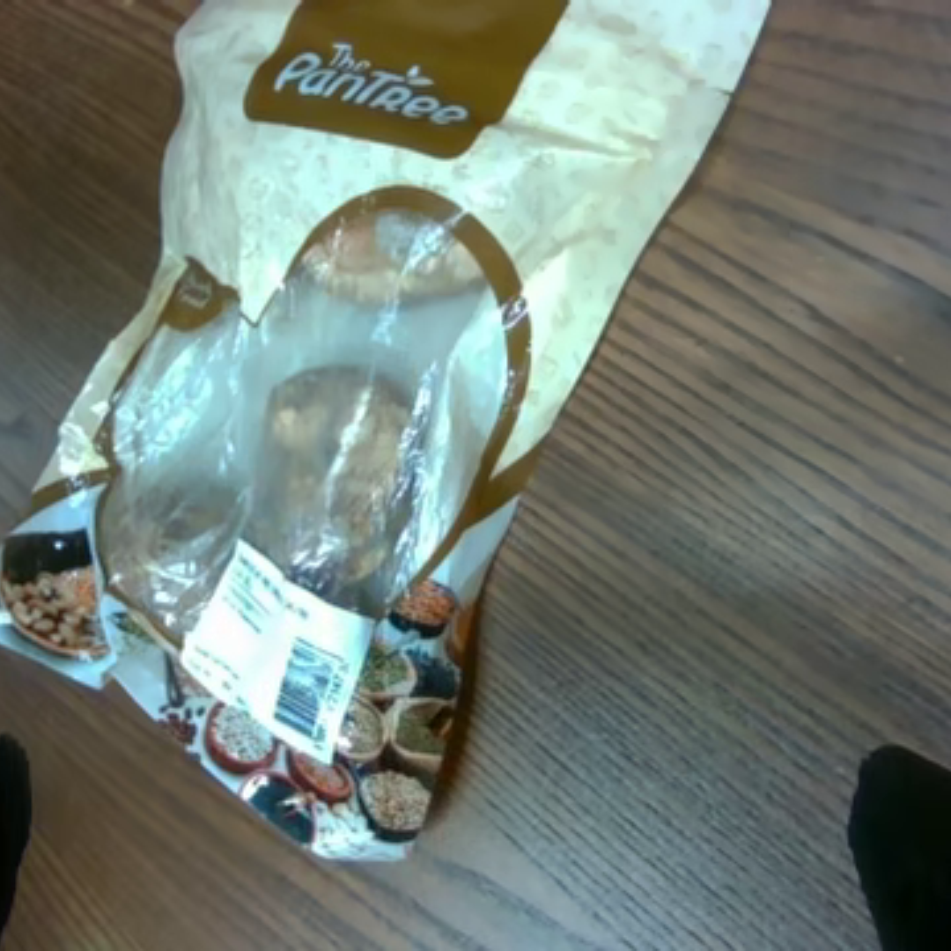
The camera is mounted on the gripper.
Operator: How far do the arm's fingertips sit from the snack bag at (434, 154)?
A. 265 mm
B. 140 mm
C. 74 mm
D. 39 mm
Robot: B. 140 mm
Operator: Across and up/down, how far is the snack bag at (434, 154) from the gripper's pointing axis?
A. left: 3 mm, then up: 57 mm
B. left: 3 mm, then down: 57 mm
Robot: A. left: 3 mm, then up: 57 mm
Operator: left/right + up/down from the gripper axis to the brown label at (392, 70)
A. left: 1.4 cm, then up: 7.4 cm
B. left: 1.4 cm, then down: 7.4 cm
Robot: A. left: 1.4 cm, then up: 7.4 cm
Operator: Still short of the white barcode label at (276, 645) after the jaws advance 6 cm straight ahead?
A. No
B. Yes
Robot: B. Yes
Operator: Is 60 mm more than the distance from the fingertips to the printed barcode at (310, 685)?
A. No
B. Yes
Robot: A. No
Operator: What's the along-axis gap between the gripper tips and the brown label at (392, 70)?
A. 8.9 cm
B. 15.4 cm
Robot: B. 15.4 cm
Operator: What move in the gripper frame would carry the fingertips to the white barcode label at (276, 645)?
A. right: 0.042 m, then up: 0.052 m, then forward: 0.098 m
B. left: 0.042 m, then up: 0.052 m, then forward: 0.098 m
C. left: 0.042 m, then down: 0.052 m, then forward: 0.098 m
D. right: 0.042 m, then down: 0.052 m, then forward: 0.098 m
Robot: C. left: 0.042 m, then down: 0.052 m, then forward: 0.098 m
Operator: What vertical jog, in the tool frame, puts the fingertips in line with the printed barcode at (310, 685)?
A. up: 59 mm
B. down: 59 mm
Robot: B. down: 59 mm
